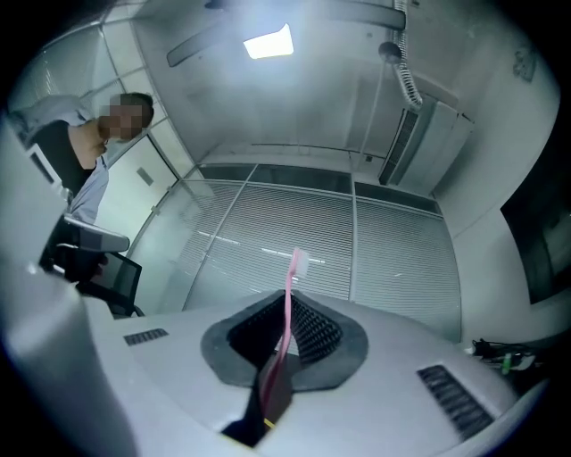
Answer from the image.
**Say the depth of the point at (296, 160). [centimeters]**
roughly 184.5cm

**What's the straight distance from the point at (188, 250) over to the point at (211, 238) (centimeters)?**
roughly 27.9cm

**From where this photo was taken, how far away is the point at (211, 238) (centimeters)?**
roughly 124.5cm

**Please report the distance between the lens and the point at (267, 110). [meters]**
roughly 1.717m

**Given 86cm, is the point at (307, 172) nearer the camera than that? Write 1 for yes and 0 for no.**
0

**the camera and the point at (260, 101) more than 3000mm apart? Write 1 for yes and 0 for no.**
0

